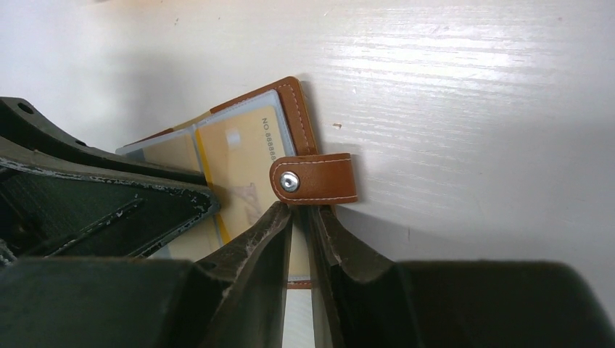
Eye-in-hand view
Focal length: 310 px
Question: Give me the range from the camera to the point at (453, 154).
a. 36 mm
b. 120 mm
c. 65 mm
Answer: b

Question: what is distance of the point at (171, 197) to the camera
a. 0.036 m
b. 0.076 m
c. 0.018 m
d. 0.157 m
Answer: d

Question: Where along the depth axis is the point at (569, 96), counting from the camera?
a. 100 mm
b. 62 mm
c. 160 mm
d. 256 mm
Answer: a

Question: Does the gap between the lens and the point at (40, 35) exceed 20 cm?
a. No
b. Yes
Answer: b

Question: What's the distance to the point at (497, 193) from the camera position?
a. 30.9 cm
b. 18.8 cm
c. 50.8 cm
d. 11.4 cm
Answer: d

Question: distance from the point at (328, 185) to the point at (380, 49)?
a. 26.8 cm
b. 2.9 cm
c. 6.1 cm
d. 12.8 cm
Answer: c

